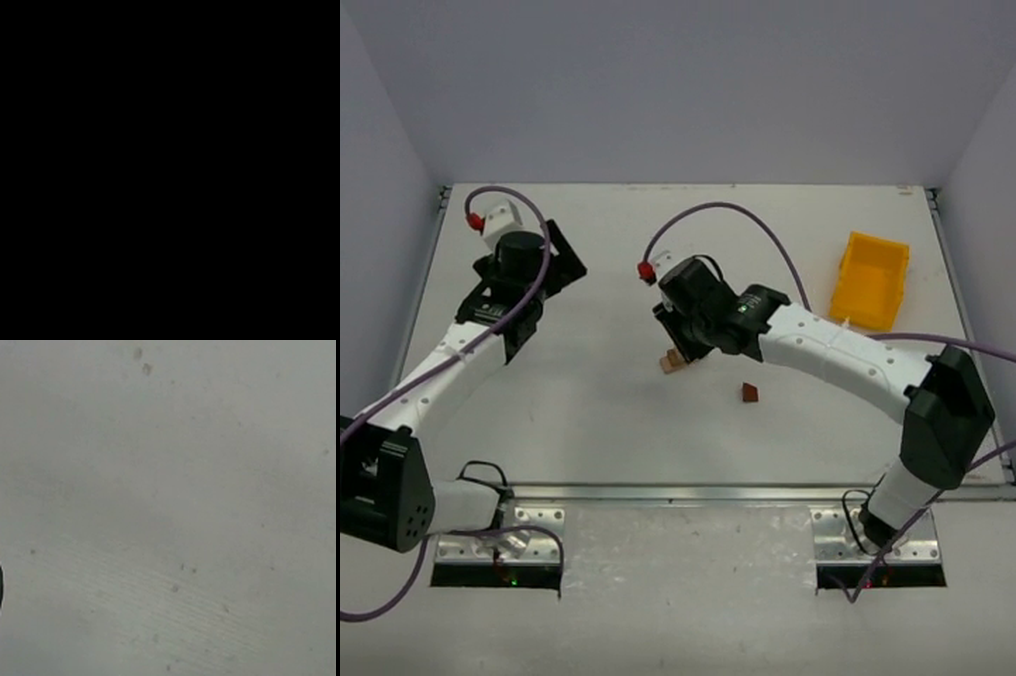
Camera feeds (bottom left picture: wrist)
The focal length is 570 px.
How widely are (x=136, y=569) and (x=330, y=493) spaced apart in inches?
5.75

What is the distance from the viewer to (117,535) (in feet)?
1.111

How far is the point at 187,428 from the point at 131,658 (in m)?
0.145

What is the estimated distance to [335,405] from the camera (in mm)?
400

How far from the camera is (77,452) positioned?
33.9cm

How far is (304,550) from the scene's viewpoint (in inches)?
14.72

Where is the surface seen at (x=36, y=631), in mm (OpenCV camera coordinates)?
(-72, 67, 316)

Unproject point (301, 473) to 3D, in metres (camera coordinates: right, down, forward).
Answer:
(0.090, -0.024, 0.383)

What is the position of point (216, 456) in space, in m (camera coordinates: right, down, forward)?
(0.031, -0.033, 0.366)

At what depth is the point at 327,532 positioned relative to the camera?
381 mm

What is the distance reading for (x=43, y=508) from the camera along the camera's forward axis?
329 millimetres

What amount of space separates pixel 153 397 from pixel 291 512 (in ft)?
0.383

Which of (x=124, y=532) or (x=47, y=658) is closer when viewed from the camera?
(x=47, y=658)

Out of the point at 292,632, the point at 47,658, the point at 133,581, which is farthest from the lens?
the point at 292,632

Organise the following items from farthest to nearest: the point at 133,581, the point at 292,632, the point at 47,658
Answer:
the point at 292,632
the point at 133,581
the point at 47,658

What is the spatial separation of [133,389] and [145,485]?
6.1 cm

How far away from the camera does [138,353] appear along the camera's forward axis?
1.187 ft

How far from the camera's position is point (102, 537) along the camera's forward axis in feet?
1.102

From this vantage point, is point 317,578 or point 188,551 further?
point 317,578

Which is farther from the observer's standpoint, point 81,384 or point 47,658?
point 81,384

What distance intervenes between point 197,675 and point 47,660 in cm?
8.8

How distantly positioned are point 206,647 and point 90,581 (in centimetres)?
8.0

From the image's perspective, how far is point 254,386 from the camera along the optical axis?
0.383m
